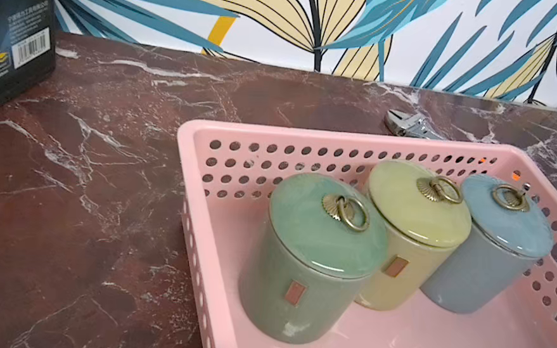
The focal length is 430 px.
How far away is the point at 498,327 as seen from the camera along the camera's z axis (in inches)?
14.62

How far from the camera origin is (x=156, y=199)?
1.137 feet

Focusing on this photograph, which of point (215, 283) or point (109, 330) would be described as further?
point (109, 330)

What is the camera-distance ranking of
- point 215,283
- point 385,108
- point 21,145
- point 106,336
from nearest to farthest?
point 215,283, point 106,336, point 21,145, point 385,108

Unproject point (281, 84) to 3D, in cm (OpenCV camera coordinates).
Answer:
(0.2, -9.9, 53.3)

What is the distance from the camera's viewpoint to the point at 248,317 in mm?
296

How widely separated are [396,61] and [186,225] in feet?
1.498

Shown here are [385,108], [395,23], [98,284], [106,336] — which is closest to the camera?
[106,336]

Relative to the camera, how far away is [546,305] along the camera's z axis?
38.4 cm

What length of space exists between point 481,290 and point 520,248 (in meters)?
0.051

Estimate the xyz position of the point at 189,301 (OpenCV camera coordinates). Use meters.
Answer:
(-0.063, 0.086, 0.294)

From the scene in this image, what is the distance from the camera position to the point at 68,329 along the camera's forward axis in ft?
0.834

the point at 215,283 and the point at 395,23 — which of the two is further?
the point at 395,23

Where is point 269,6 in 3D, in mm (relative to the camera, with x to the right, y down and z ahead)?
(-12, -189, 546)

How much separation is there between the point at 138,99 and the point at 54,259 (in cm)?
18.9

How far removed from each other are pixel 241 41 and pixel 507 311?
41.6cm

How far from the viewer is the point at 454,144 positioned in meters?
0.396

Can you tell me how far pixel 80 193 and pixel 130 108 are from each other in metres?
0.112

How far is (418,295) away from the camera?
0.366m

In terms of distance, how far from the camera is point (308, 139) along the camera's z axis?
1.091 feet

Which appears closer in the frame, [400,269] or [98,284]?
[98,284]

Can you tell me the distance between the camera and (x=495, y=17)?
2.159 feet

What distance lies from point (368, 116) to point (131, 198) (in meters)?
0.321
